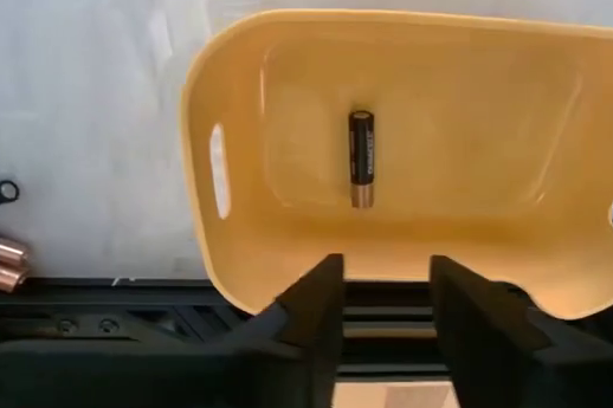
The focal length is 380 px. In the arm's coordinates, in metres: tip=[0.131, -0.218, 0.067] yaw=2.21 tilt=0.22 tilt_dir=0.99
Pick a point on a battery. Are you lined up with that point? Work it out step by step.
Battery: pixel (362, 160)
Spot straight below the gripper: (351, 165)
Error right in the image ≈ 0.005 m
Error up in the image ≈ 0.003 m
Image right, in the arm's axes = (cos(yaw), sin(yaw)) = (cos(2.21), sin(2.21)) = (-0.597, 0.803)
Image up, in the arm's axes = (-sin(yaw), cos(yaw)) = (-0.803, -0.597)
Move = error right × image right + error up × image up = 0.005 × (-0.597, 0.803) + 0.003 × (-0.803, -0.597) = (-0.005, 0.002) m
New position = tip + move = (0.131, -0.218) + (-0.005, 0.002) = (0.126, -0.216) m
Distance to move = √((-0.005)² + 0.002²) = 0.005 m
Lined up (within 0.02 m)? 0.005 < 0.02, so yes
